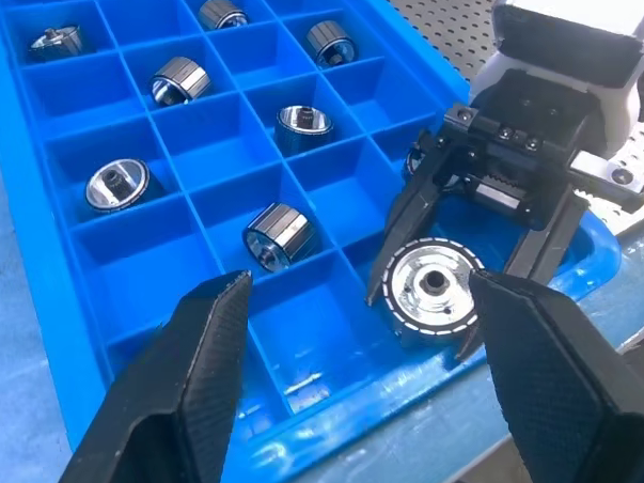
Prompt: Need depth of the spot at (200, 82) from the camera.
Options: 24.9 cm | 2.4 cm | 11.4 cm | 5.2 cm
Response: 24.9 cm

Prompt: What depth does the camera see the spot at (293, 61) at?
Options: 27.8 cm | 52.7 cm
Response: 27.8 cm

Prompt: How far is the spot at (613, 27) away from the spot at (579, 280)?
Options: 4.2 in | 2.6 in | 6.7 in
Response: 4.2 in

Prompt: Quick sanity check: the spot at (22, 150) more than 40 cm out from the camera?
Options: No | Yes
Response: No

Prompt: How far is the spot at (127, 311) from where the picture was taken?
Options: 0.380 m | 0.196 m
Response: 0.196 m

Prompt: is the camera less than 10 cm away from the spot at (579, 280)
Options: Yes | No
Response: No

